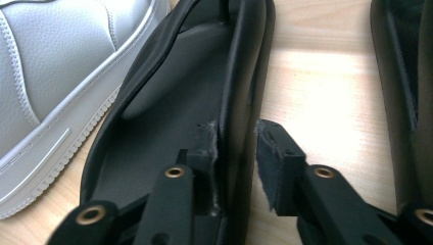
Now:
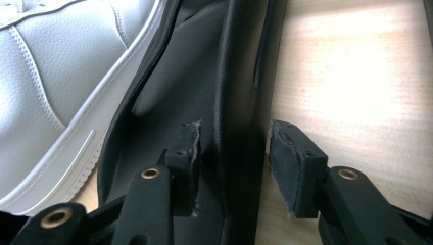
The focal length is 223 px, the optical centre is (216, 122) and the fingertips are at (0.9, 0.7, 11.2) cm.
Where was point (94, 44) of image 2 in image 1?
[84, 41]
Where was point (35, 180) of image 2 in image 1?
out of view
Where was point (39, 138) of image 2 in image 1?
[8, 131]
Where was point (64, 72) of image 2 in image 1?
[49, 65]
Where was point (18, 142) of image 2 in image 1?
out of view
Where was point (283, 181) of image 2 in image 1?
[266, 179]
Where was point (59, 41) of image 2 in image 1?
[48, 32]
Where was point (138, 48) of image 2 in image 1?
[127, 52]
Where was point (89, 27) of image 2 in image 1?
[80, 23]
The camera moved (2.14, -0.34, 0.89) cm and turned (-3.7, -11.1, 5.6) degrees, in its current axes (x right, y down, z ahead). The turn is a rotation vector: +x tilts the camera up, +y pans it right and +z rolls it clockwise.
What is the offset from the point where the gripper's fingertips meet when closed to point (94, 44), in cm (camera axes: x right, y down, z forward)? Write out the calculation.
In image 1: (84, 41)
Lens distortion: small
Corrected for the turn = (84, 41) rotated by (3.7, 11.1, -5.6) degrees = (128, 43)
Disparity in x = 128 − 94 = 34 px
Pixels from centre = 128 − 216 = -88 px
Depth = (focal length × move right − pixels from centre × move ahead) ÷ disparity = (223 × 2.14 − (-88) × 0.89) ÷ 34 = (477.22 − (-78.32)) ÷ 34 = 555.54 ÷ 34 = 16.3 cm
Right of the camera = (x − centre x) × depth ÷ focal length = (94 − 216) × 16.3 ÷ 223 = -8.9 cm
Down from the camera = (y − centre y) × depth ÷ focal length = (44 − 122) × 16.3 ÷ 223 = -5.7 cm
From the fingertips = (right, down, depth) − fingertips = (-8.9, -5.7, 16.3) − (0.9, 0.7, 11.2) = (-9.8, -6.4, 5.1) cm
Between the fingers? no
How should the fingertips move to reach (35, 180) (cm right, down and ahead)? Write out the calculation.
In image 1: out of view, so can't triangulate
Depth ≈ 15.4 cm
Right of the camera ≈ -12.7 cm
Down from the camera ≈ 4.1 cm
From the fingertips = (right, down, depth) − fingertips = (-12.7, 4.1, 15.4) − (0.9, 0.7, 11.2) = (-13.6, 3.4, 4.2) cm
Between the fingers? no
